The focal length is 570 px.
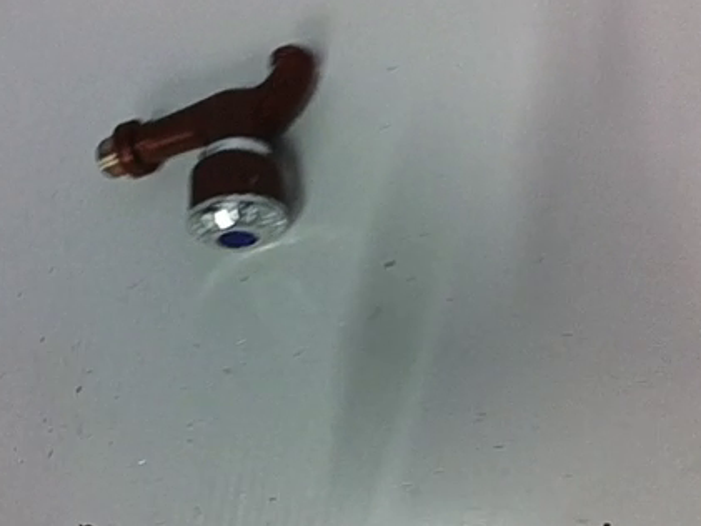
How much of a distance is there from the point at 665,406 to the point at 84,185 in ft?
0.94

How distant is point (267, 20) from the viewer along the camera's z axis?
0.860 feet

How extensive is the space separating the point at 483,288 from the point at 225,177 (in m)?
0.10

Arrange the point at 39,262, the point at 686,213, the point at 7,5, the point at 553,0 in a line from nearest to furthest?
the point at 686,213 < the point at 553,0 < the point at 39,262 < the point at 7,5

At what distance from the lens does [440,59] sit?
230 millimetres

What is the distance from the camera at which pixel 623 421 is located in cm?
18.2

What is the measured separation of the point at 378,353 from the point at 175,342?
91 mm

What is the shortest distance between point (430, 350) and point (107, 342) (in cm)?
15.2

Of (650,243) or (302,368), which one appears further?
(302,368)

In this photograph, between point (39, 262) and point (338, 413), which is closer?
point (338, 413)

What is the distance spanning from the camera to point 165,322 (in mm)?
245

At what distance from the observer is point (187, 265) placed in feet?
0.81

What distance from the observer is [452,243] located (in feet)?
0.70

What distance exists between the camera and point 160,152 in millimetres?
244

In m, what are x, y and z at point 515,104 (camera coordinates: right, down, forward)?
(0.065, -0.064, 0.217)

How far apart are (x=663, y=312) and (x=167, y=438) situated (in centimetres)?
20.7

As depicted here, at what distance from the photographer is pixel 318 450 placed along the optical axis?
213mm

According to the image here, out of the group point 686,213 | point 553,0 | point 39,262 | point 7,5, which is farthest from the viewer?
point 7,5

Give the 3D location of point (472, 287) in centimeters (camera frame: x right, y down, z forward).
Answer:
(4.5, 0.9, 20.8)

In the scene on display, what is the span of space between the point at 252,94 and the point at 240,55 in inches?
1.81

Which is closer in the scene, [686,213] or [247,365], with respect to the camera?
[686,213]

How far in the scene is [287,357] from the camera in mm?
225

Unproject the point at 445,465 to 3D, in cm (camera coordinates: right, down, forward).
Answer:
(3.5, 7.3, 19.8)
